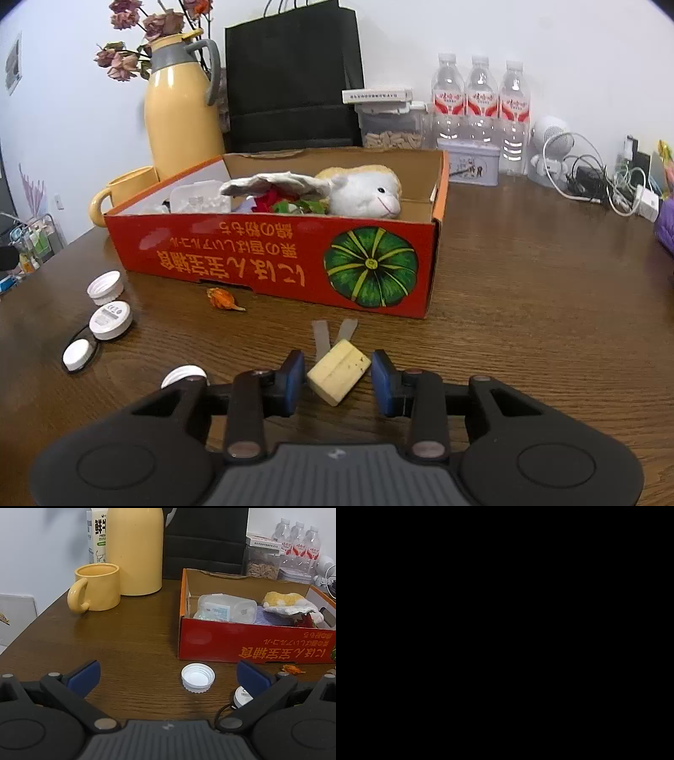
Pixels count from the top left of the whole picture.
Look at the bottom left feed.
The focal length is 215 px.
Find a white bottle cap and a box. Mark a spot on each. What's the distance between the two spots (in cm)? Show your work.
White bottle cap: at (197, 677), depth ≈ 25.3 cm
Box: at (255, 644), depth ≈ 27.8 cm
Offset in the image plane ≈ 9.3 cm
Depth offset = 27.8 − 25.3 = 2.5 cm
Straight-line distance = √(offset in the image plane² + depth offset²) = √(9.3² + 2.5²) = 9.6 cm
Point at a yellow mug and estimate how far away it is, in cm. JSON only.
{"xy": [97, 590], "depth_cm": 40.5}
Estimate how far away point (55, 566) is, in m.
0.761
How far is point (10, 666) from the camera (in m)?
0.253
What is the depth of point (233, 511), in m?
0.535
